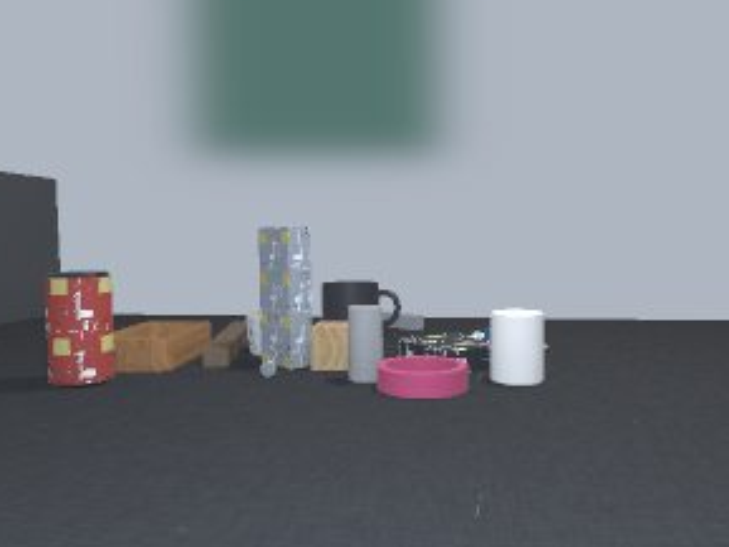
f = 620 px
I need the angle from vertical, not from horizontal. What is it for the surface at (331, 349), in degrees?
approx. 0°

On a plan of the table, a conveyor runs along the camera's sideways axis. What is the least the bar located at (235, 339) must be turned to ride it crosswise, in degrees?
approx. 3°

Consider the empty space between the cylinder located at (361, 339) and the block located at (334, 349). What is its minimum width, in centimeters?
approx. 2.6 centimeters

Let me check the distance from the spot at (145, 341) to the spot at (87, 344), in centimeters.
approx. 8.5 centimeters

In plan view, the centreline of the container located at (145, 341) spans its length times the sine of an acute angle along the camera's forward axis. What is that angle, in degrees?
approx. 85°

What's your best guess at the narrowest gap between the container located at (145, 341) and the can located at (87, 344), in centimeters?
approx. 2.0 centimeters

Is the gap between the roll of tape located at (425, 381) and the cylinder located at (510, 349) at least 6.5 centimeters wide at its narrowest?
no

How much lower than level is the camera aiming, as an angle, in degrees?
approx. 3°

